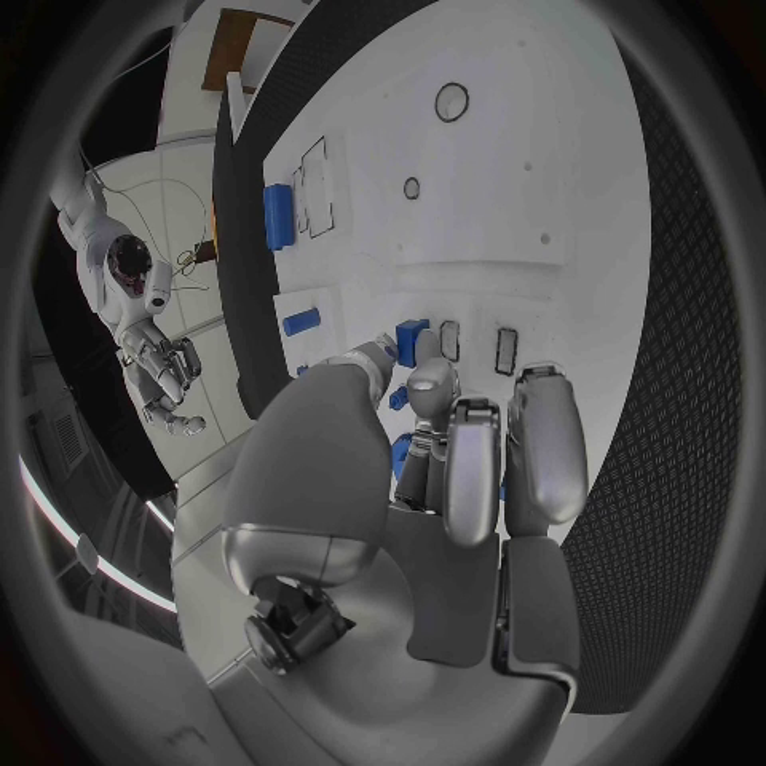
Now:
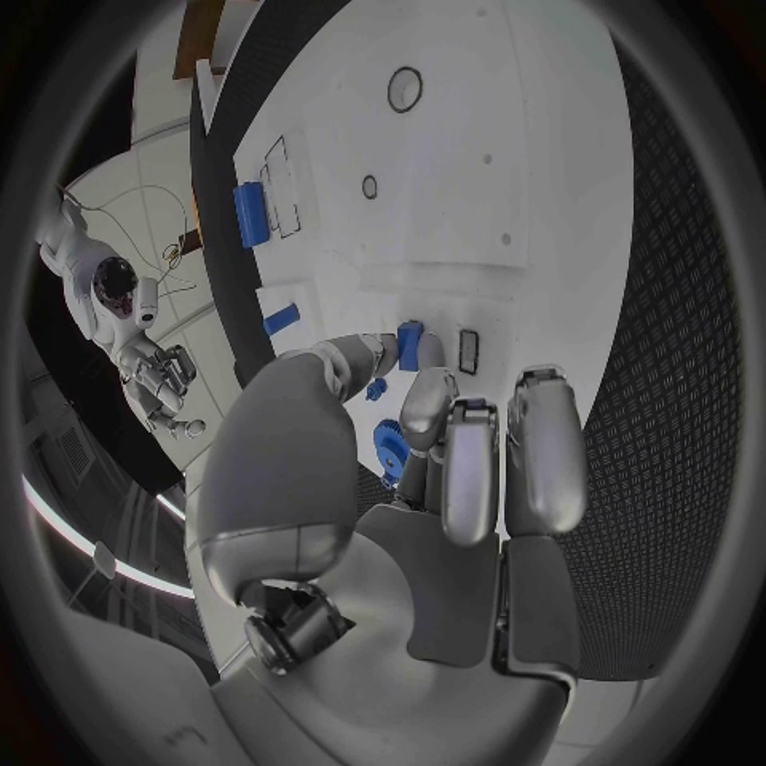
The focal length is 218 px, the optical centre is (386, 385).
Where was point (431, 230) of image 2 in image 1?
[473, 230]
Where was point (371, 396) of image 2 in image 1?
[393, 405]
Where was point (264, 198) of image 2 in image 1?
[293, 202]
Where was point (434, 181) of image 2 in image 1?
[478, 184]
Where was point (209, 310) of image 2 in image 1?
[218, 323]
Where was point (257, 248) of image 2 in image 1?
[280, 253]
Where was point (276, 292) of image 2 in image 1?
[296, 297]
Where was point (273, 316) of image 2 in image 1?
[292, 318]
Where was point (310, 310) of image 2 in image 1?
[332, 314]
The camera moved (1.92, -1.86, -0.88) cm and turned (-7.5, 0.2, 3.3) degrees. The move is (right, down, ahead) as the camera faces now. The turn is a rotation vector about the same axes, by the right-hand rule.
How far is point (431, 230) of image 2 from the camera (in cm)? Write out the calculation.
Same point in image 1: (473, 230)
Lens distortion: too large to triangulate
Depth by eye ≈ 10.1 cm
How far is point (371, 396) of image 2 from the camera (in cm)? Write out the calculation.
Same point in image 1: (393, 405)
Lens distortion: small
With the camera's turn undone = (393, 405) rotated by (7.5, -0.2, -3.3) degrees = (393, 376)
Parallax in x = 393 - 371 = 22 px
Pixels from centre = 393 - 386 = 7 px
Depth = (focal length * move right - pixels from centre * move ahead) / parallax = (218 * 1.92 - 7 * (-0.88)) / 22 = (418.56 - (-6.16)) / 22 = 424.72 / 22 = 19.3 cm
